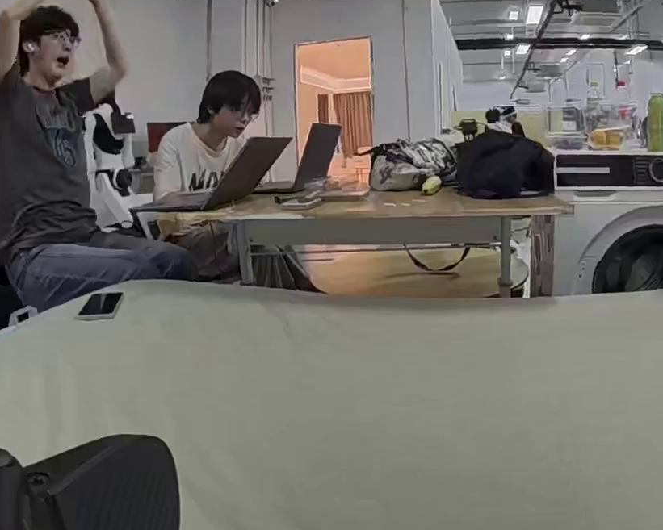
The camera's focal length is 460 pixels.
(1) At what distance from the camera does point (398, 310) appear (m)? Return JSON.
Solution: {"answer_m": 0.862}
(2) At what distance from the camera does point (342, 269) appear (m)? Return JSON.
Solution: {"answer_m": 1.690}
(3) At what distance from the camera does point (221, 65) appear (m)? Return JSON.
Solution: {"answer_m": 5.617}
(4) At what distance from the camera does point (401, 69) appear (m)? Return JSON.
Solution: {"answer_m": 5.662}
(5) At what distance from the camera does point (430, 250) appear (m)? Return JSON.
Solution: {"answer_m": 1.706}
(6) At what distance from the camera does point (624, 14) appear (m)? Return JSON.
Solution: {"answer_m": 5.933}
